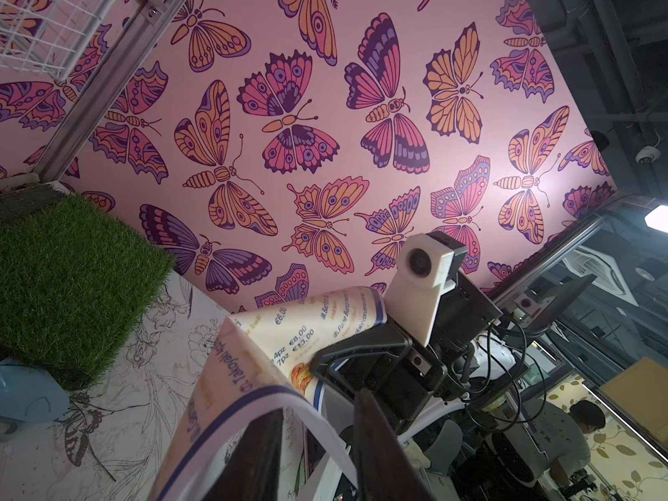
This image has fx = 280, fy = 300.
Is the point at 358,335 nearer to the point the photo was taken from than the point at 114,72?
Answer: yes
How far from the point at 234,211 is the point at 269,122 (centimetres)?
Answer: about 20.8 centimetres
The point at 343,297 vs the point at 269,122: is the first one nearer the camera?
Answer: yes
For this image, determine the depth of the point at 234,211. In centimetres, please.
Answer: about 66.3 centimetres
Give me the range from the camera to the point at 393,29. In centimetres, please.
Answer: about 57.7 centimetres
